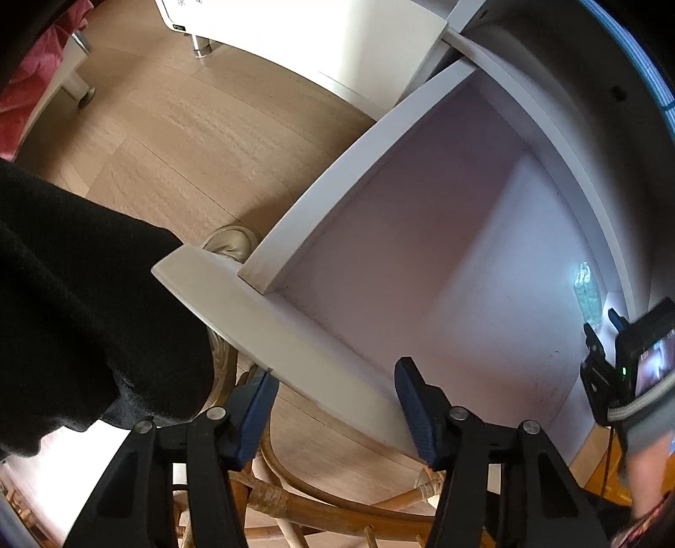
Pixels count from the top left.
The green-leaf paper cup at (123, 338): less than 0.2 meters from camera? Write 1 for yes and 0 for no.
not in this picture
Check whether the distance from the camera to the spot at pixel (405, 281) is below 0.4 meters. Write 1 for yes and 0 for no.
1
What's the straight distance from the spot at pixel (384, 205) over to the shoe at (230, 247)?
about 0.194 meters
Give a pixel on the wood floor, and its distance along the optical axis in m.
(177, 127), 0.338 meters
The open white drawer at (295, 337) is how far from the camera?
about 0.103 meters
